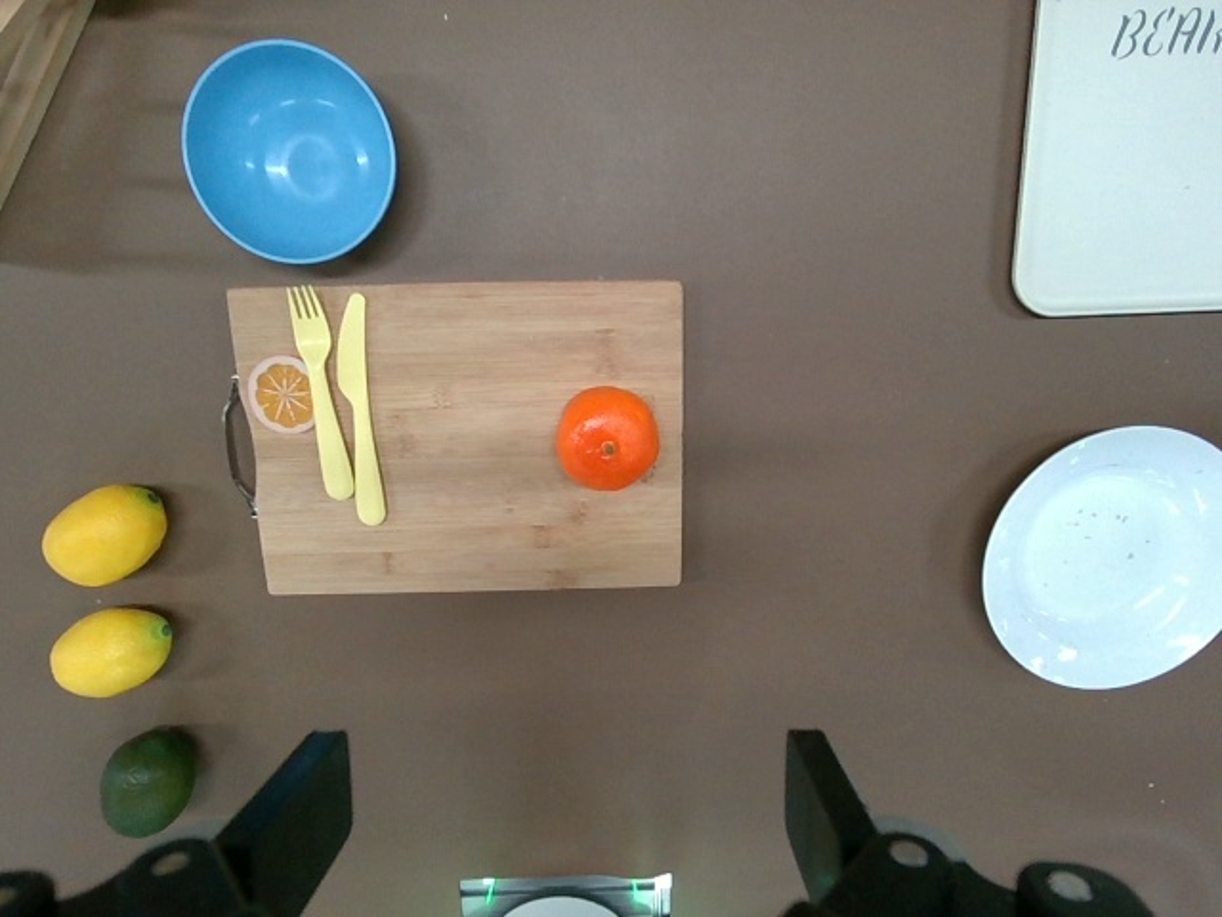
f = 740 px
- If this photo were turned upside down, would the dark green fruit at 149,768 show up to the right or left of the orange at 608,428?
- right
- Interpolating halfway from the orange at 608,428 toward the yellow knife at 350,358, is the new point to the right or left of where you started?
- left
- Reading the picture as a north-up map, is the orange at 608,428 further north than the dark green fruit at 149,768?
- yes
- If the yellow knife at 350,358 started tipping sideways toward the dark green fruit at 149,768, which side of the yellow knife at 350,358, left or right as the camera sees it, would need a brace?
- left
